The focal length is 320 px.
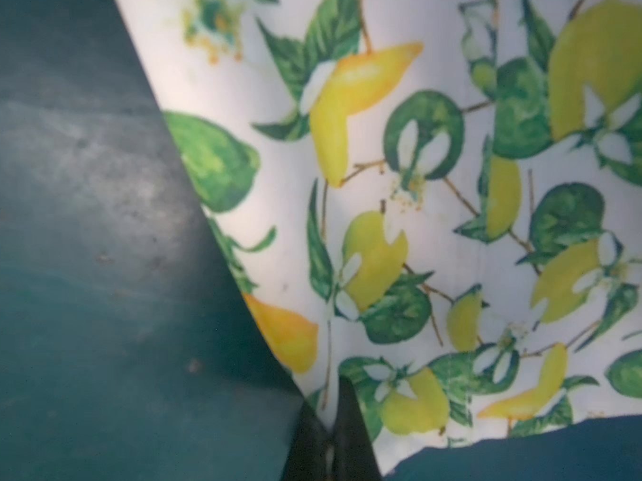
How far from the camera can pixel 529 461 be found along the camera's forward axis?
0.134m

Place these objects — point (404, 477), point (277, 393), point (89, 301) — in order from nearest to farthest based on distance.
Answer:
point (89, 301)
point (277, 393)
point (404, 477)

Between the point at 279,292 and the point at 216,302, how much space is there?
20mm

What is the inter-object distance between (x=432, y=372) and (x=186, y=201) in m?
0.087

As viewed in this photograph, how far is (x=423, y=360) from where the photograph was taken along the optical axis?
3.97 inches

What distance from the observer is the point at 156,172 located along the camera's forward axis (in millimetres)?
71

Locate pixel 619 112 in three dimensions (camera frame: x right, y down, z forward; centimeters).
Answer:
(7.6, -3.0, 7.8)

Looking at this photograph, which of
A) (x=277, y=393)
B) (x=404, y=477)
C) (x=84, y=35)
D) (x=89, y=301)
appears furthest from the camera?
(x=404, y=477)

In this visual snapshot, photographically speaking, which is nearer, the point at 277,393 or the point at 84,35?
the point at 84,35

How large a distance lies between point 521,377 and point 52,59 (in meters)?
0.151

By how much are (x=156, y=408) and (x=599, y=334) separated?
142mm

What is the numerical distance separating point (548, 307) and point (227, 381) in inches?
3.96

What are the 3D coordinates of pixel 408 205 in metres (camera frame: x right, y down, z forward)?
(0.022, -0.009, 0.081)

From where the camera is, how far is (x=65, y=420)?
0.095 meters

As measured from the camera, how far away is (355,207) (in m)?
0.079

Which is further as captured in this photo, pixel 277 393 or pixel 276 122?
pixel 277 393

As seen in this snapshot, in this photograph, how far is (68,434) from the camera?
0.097 meters

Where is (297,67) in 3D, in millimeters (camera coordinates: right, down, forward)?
(-5, -33, 63)

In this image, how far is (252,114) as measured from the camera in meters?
0.063

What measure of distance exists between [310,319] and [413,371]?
0.139 ft

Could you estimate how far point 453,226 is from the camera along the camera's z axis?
85 mm

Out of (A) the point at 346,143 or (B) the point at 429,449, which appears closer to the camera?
(A) the point at 346,143

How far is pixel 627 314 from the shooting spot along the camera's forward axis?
104 millimetres
